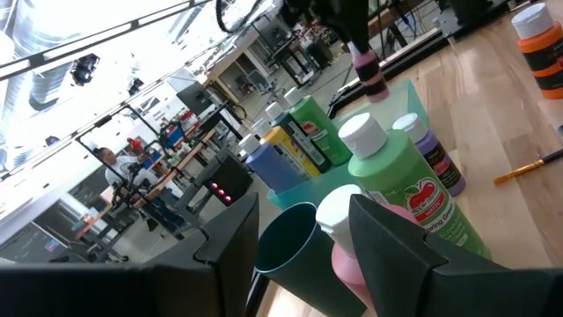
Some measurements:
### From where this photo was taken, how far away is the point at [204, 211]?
Depth: 354.4 centimeters.

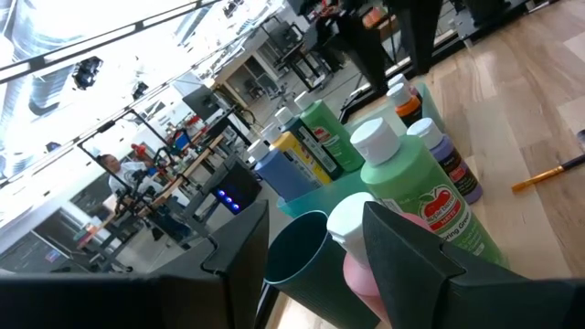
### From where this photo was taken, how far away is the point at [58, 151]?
Depth: 349.6 centimeters.

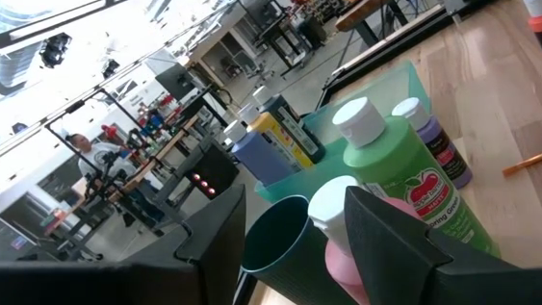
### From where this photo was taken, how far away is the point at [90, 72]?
Depth: 396.0 centimeters.

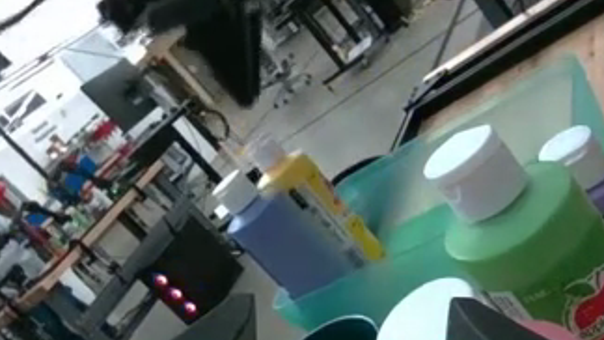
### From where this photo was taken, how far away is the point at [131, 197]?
Depth: 323.3 centimeters.

